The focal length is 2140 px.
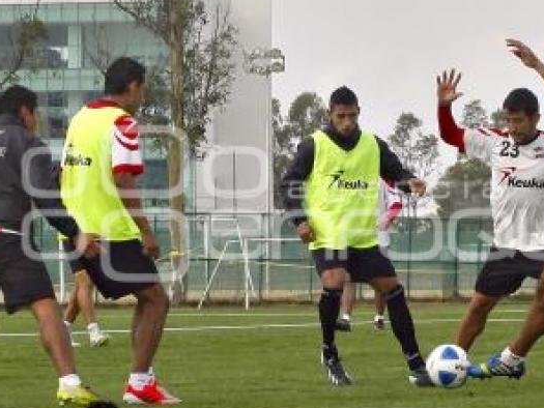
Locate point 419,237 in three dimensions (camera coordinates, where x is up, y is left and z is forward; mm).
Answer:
(-762, -3329, 48476)

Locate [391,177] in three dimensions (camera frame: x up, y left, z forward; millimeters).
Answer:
(193, -871, 15665)

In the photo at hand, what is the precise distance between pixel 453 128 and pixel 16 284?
3.73m

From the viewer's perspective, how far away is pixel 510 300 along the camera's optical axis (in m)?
40.4

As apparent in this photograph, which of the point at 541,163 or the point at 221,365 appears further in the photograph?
the point at 221,365

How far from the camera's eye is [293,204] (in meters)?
15.6

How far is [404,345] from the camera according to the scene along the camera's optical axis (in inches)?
596

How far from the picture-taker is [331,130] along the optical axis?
609 inches

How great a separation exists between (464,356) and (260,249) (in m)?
30.2

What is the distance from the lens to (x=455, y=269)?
44779 mm

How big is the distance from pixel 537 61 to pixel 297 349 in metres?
8.34

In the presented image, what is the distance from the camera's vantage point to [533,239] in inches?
592

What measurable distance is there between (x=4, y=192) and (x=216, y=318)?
57.1 ft

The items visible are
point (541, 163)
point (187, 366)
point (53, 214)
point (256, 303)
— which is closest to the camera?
point (53, 214)

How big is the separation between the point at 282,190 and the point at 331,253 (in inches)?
25.1

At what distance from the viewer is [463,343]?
49.2 ft

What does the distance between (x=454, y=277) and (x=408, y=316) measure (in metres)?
29.5

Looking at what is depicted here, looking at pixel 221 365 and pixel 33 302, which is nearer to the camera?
pixel 33 302

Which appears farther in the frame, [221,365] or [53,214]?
[221,365]

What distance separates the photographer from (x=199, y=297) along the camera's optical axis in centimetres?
4448

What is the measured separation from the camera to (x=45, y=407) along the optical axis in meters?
13.1

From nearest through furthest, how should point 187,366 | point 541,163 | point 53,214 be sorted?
point 53,214 < point 541,163 < point 187,366

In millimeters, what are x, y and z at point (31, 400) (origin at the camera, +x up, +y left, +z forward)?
(-1253, 1534, 13721)
